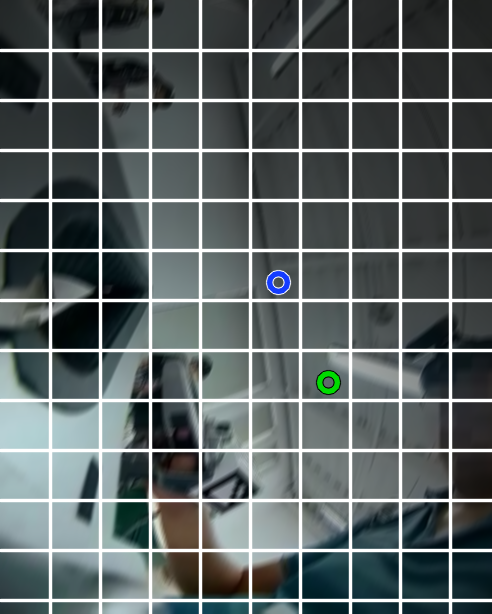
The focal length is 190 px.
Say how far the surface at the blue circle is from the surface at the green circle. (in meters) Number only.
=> 1.42
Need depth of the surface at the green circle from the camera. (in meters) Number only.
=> 2.24
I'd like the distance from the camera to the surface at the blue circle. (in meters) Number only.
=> 2.43
